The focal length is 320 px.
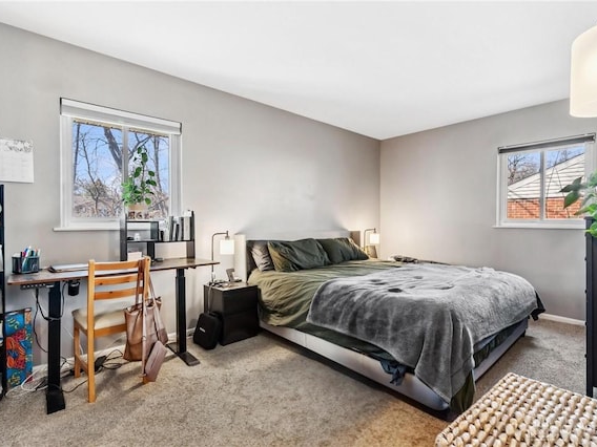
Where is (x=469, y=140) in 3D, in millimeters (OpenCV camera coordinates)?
(2402, -1173, 4464)

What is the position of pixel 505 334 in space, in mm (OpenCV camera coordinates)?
(1679, 901, 2574)

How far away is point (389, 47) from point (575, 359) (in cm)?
304

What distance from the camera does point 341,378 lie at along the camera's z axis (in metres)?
2.38

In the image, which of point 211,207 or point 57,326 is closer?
point 57,326

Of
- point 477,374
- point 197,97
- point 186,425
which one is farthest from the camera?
point 197,97

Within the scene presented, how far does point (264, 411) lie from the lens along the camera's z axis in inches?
77.8

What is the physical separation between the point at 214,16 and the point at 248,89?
1250 mm

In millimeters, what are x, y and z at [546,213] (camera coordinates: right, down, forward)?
(3057, -123, 3900)

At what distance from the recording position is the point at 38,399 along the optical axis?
215 cm

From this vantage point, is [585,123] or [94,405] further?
[585,123]

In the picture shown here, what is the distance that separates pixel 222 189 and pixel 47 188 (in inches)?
59.8

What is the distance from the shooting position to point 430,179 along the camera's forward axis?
16.1ft

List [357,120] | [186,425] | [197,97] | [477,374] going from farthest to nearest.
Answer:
[357,120]
[197,97]
[477,374]
[186,425]

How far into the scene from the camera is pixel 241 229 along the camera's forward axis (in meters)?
3.76

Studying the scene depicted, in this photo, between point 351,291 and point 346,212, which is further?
point 346,212

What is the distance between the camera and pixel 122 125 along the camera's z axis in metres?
2.98

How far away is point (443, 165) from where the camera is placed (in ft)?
15.6

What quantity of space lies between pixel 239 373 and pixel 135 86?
8.83 ft

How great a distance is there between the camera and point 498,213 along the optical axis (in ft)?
13.8

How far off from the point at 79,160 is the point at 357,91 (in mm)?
2812

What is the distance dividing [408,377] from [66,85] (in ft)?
11.1

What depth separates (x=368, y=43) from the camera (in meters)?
2.60
